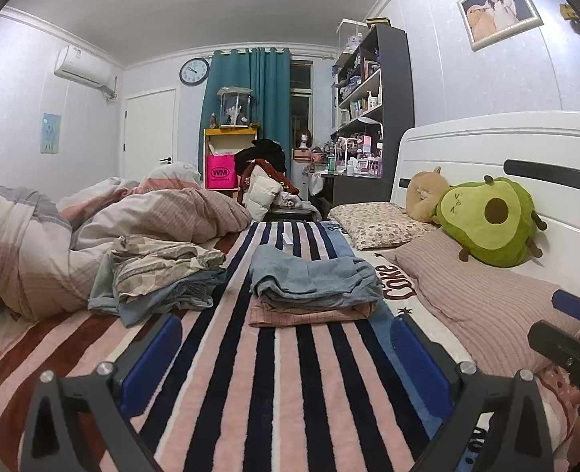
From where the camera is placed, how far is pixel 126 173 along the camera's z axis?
2.734 meters

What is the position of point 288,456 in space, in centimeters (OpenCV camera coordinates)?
(0.0, 23.5, 18.6)

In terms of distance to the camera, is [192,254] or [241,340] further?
[192,254]

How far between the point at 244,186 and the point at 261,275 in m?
1.740

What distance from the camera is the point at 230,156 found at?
2552mm

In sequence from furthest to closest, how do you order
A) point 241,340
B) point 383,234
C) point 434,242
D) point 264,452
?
point 383,234
point 434,242
point 241,340
point 264,452

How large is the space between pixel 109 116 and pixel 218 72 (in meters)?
1.529

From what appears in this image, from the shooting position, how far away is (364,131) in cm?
213.9

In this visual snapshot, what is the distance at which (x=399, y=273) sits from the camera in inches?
26.97

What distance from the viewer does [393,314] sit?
0.484m

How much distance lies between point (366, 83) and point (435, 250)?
5.019 ft

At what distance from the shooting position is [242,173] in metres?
2.164

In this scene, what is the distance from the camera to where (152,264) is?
0.450 metres

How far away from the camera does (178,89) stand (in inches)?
99.36

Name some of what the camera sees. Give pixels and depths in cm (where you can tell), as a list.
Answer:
- striped blanket (249, 395): 27.6 cm
- avocado plush (490, 222): 54.3 cm
- bunched duvet (88, 230): 49.2 cm
- folded pink checked garment (309, 314): 46.4 cm
- white headboard (530, 145)

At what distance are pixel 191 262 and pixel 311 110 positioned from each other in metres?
2.849

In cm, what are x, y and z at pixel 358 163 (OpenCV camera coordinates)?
(47.1, -50.0, 159.8)

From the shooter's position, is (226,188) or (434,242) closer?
(434,242)
